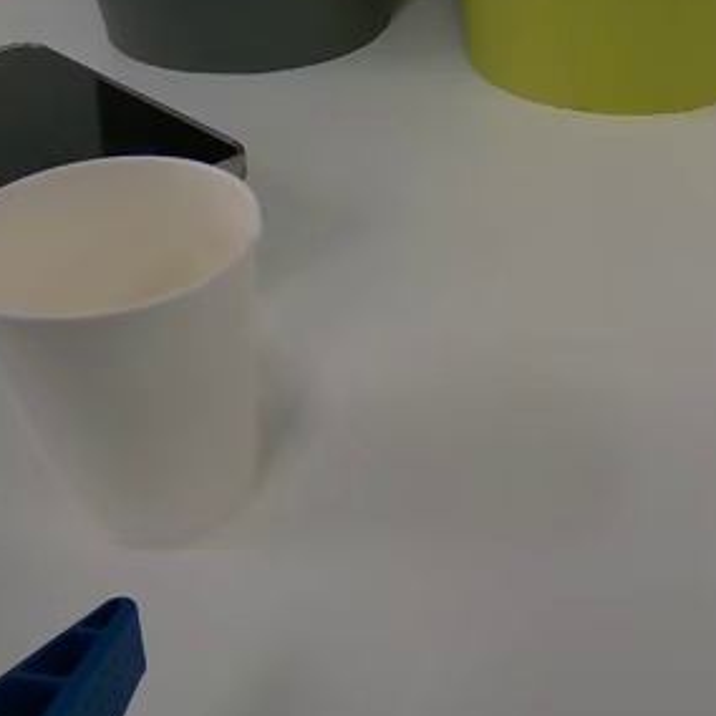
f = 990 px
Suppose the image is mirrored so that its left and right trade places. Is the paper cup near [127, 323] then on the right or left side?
right
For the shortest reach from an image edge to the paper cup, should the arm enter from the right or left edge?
left
